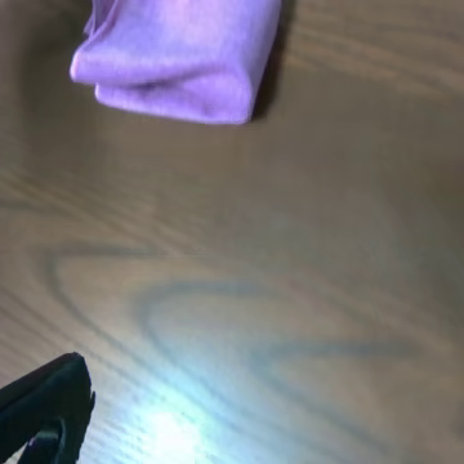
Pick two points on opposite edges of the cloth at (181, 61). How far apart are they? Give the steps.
True size ~ 14.9 cm
Endpoints: (72, 61), (266, 61)
Apparent size = 266 - 72 = 194 px
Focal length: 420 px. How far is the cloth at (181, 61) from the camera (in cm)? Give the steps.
Depth = focal length * true size / apparent size = 420 * 14.9 / 194 = 32.3 cm
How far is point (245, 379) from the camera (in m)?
0.278
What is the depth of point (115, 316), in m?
0.310
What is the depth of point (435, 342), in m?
0.262
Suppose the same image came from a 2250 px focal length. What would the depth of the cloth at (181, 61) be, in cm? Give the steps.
Depth = focal length * true size / apparent size = 2250 * 14.9 / 194 = 172.8 cm
